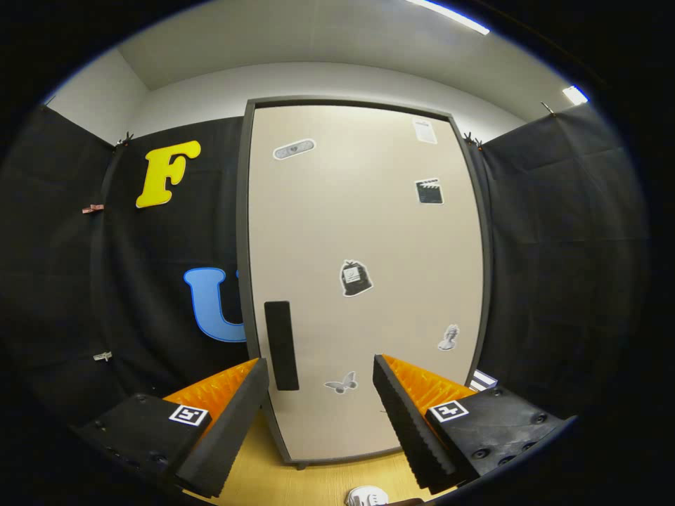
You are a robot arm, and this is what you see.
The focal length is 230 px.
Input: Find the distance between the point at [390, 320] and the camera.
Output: 31.0 cm
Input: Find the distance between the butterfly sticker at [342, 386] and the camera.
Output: 29.3 cm
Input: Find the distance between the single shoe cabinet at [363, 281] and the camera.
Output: 30.7 cm
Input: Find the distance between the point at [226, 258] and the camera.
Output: 70.6 cm
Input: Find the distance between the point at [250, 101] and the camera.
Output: 30.4 cm
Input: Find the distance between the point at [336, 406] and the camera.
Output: 28.9 cm
